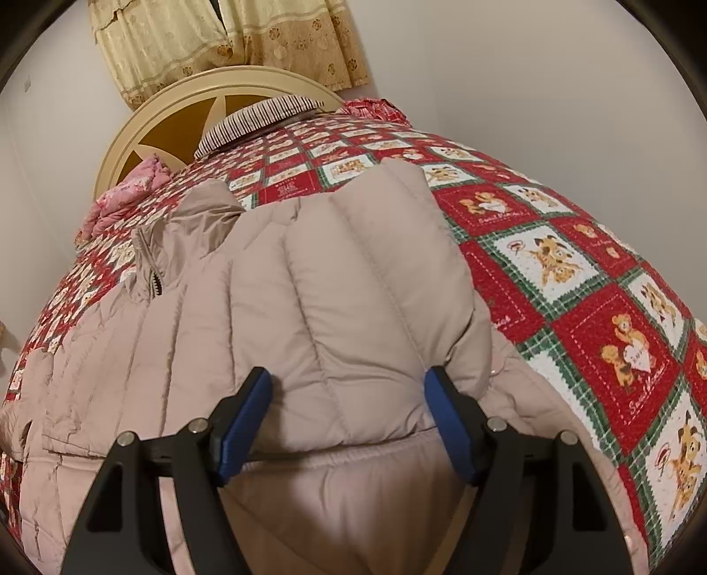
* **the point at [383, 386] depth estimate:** 107 mm
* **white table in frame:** Nope
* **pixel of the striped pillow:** [260, 119]
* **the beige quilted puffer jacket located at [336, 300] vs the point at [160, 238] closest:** The beige quilted puffer jacket located at [336, 300]
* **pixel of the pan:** Not in frame
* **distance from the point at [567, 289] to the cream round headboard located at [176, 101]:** 1764 mm
